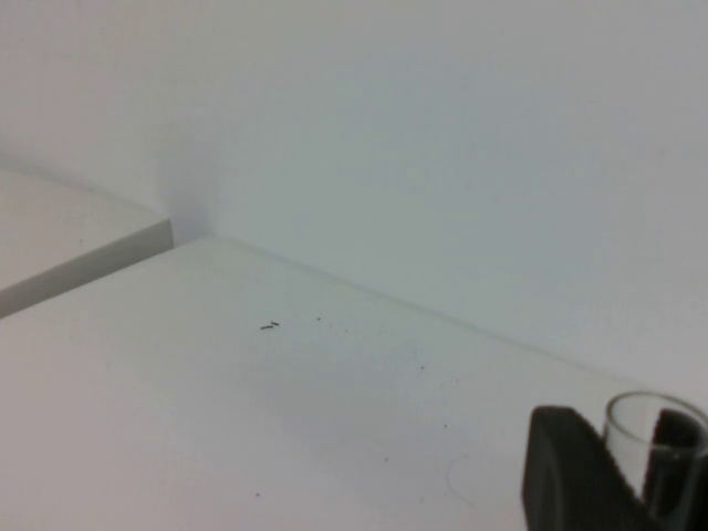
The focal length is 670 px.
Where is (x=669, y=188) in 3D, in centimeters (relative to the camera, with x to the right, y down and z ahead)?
(17.8, -4.6, 36.9)

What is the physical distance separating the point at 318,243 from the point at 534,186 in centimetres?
18.5

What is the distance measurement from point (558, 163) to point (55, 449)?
319 millimetres

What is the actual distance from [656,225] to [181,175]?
0.386 metres

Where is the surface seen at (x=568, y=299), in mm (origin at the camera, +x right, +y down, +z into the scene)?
(143, 17, 430)

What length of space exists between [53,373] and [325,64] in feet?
0.870

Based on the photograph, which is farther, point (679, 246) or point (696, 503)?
point (679, 246)

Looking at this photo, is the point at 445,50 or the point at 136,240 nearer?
the point at 445,50

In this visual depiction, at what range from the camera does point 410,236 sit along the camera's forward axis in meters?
0.478

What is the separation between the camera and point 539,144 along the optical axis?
1.313 feet

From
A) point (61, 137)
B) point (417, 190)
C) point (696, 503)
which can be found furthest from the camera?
point (61, 137)

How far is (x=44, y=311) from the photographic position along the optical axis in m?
0.460

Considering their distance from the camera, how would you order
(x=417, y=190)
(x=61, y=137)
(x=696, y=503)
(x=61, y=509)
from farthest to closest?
(x=61, y=137) > (x=417, y=190) > (x=61, y=509) > (x=696, y=503)

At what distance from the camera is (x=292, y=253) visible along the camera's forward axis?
21.66 inches

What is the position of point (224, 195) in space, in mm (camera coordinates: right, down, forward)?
(-104, -67, 571)

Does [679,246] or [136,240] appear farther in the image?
[136,240]

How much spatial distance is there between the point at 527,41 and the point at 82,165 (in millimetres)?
464

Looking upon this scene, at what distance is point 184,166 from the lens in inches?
23.00

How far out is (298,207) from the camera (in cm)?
52.8

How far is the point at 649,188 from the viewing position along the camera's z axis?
0.375 metres

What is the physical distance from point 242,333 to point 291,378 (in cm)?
5.9

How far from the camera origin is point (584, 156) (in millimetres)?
388

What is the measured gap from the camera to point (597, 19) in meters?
0.356
